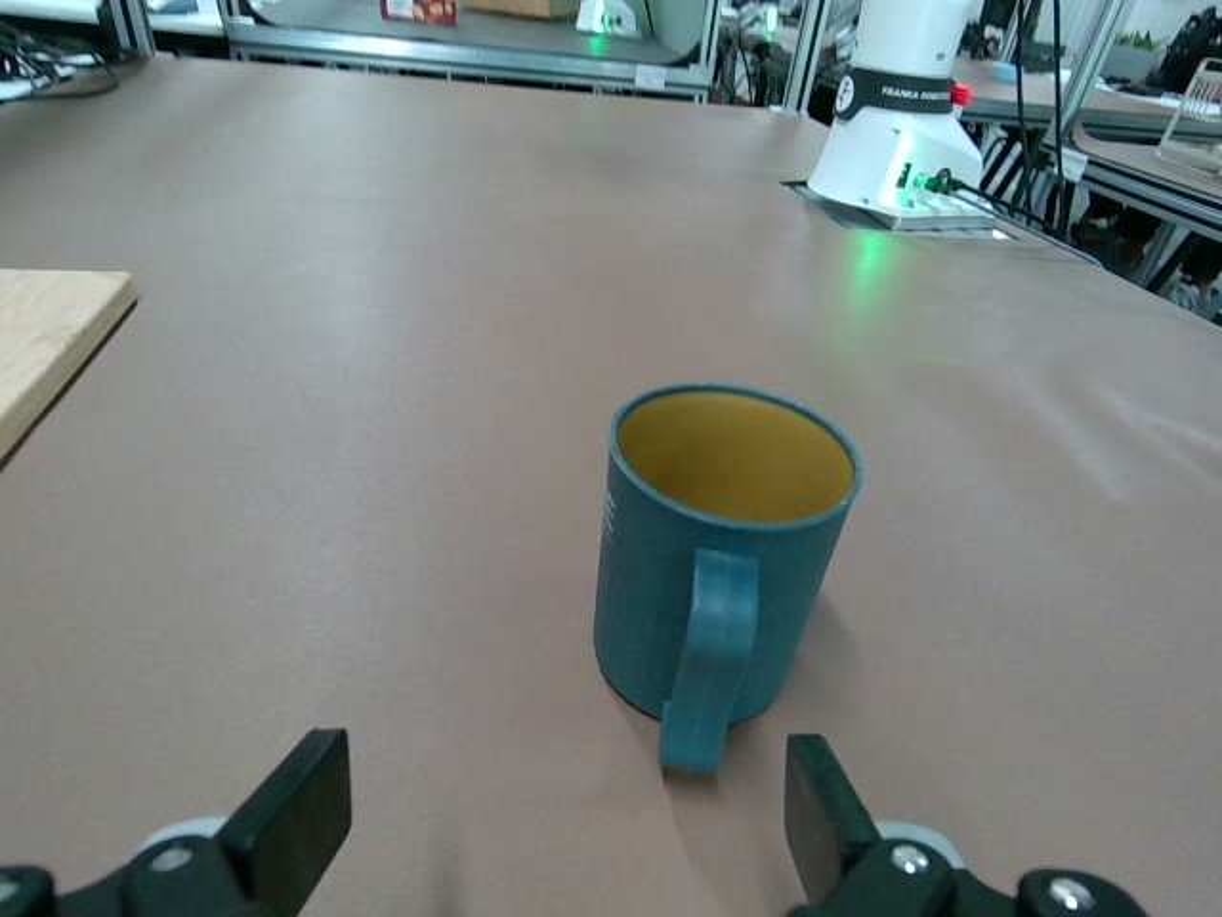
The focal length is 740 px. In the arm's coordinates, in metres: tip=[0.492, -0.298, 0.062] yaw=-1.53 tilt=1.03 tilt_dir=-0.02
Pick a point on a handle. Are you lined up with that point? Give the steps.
Handle: at (718, 640)
Spot straight below the gripper: (559, 892)
Gap right in the image ~ 0.038 m
Gap up in the image ~ 0.034 m
Image right, in the arm's axes = (cos(yaw), sin(yaw)) = (cos(-1.53), sin(-1.53)) = (0.041, -0.999)
Image up, in the arm's axes = (-sin(yaw), cos(yaw)) = (0.999, 0.041)
Move = gap right * image right + gap up * image up = 0.038 * (0.041, -0.999) + 0.034 * (0.999, 0.041) = (0.036, -0.037) m
New position = tip + move = (0.492, -0.298) + (0.036, -0.037) = (0.528, -0.335) m
Distance to move = sqrt(0.036**2 + (-0.037)**2) = 0.052 m
Lined up (within 0.02 m)? 0.052 >= 0.02, so no
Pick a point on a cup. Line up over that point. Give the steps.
Cup: at (732, 482)
Spot straight below the gripper: (559, 892)
Gap right in the image ~ 0.055 m
Gap up in the image ~ 0.119 m
Image right, in the arm's axes = (cos(yaw), sin(yaw)) = (cos(-1.53), sin(-1.53)) = (0.041, -0.999)
Image up, in the arm's axes = (-sin(yaw), cos(yaw)) = (0.999, 0.041)
Move = gap right * image right + gap up * image up = 0.055 * (0.041, -0.999) + 0.119 * (0.999, 0.041) = (0.121, -0.050) m
New position = tip + move = (0.492, -0.298) + (0.121, -0.050) = (0.613, -0.348) m
Distance to move = sqrt(0.121**2 + (-0.050)**2) = 0.131 m
Lined up to begin with (within 0.02 m)? 0.131 >= 0.02, so no
